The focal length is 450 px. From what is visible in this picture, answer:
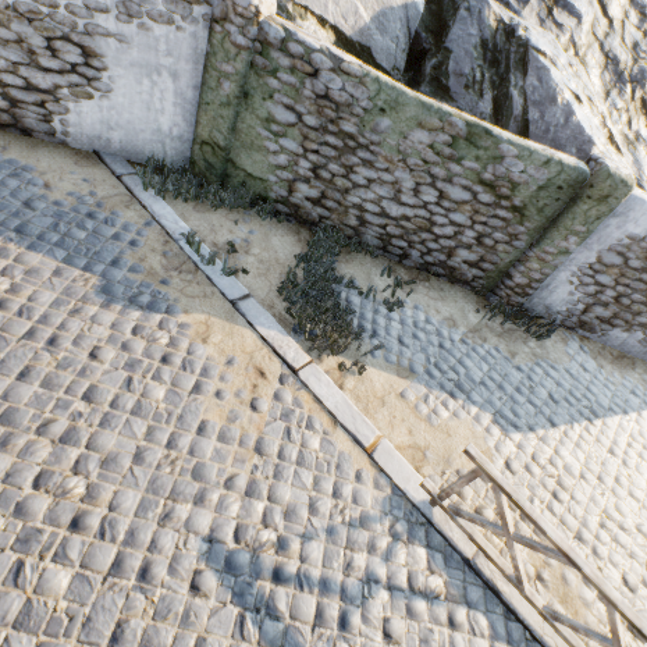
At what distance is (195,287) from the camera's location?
668 centimetres

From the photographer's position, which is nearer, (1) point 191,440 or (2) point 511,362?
(1) point 191,440

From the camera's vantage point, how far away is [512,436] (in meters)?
6.92

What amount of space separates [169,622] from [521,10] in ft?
46.3

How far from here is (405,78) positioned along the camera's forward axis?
9500 mm

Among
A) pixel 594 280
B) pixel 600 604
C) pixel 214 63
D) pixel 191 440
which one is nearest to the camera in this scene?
pixel 191 440

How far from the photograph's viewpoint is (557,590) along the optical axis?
18.3 ft

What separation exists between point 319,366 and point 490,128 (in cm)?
460

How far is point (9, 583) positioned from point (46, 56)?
22.4 ft

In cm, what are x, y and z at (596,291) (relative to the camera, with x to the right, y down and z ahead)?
(538, -65, 850)

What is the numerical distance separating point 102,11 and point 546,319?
9421mm

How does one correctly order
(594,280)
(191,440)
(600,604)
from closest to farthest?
(191,440)
(600,604)
(594,280)

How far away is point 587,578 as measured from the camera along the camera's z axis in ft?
14.6

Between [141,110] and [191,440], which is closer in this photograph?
[191,440]

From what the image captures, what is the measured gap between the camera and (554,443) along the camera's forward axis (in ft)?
23.4

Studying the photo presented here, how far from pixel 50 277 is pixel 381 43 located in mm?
7558

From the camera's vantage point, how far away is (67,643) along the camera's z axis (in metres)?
3.91

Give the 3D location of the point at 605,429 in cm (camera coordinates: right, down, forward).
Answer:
(500, 185, 775)

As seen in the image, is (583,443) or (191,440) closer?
(191,440)

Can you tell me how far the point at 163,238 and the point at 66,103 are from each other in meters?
2.69

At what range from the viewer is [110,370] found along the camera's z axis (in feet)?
17.9

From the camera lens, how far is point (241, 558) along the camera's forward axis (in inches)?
185

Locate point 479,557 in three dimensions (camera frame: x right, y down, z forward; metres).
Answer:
(1.90, 2.81, 5.46)
